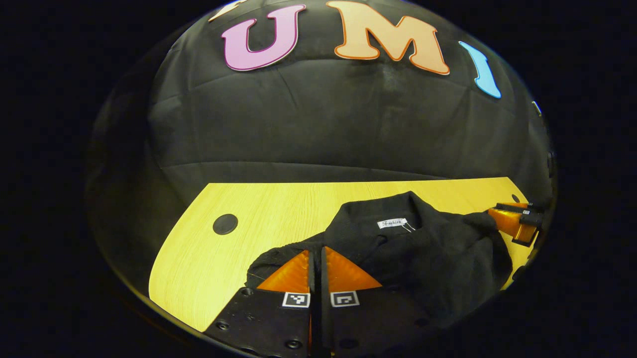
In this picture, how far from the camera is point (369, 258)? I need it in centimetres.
Approximately 16.6 cm.
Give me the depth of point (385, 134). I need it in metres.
Roughly 0.374 m from the viewpoint.
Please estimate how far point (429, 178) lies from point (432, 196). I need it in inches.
The distance is about 7.3 in.
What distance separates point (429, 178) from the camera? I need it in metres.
Depth: 0.415 m.
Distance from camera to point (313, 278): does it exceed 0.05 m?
Yep
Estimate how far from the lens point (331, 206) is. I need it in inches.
Looks like 10.4 in.
